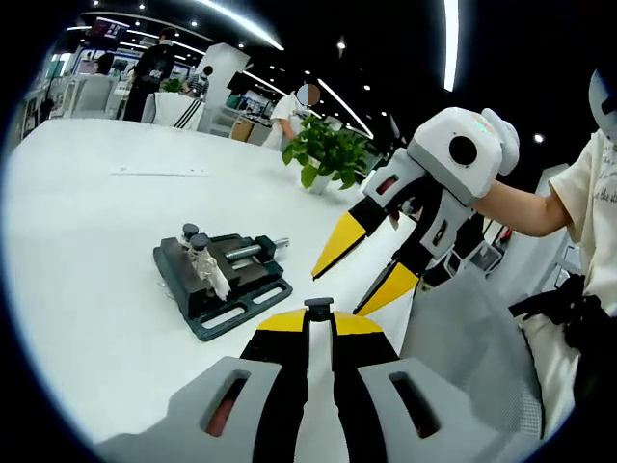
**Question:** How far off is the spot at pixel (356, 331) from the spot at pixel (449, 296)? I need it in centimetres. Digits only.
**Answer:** 36.2

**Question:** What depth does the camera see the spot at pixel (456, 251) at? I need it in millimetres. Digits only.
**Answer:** 2025

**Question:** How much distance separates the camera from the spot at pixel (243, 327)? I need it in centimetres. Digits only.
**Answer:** 18.6

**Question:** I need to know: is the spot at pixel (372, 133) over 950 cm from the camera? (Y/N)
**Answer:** N

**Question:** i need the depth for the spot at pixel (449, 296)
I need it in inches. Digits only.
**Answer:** 12.8

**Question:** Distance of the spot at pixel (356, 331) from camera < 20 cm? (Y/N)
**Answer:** Y

